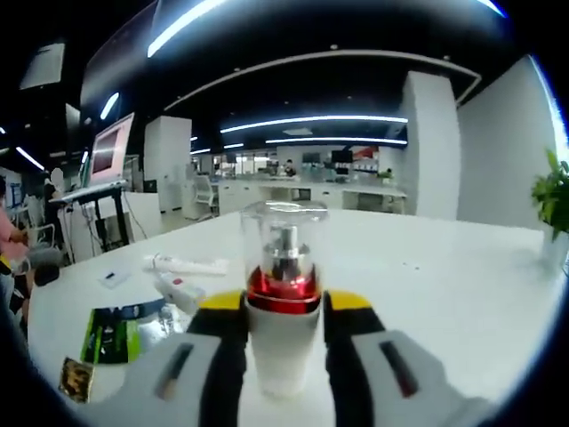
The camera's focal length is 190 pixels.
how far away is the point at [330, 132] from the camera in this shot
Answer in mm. 4672 millimeters.
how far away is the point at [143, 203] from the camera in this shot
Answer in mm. 1564 millimeters.
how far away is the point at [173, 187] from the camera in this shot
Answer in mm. 4043 millimeters.
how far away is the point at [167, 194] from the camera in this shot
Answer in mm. 3926 millimeters.
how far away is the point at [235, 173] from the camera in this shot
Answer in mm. 4932 millimeters.
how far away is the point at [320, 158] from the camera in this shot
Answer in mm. 4915 millimeters.
